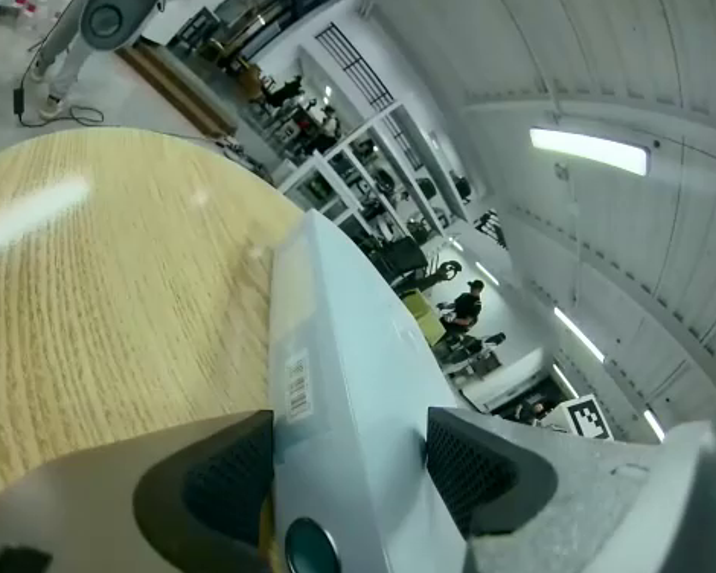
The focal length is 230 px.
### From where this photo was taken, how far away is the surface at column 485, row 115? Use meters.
2.648 m

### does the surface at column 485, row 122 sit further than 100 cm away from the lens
yes

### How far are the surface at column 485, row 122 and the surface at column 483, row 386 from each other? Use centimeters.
571.5 cm

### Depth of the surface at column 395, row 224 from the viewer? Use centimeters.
325.9 cm

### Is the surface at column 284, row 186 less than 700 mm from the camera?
no

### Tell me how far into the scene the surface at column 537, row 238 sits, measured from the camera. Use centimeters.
350.0 cm

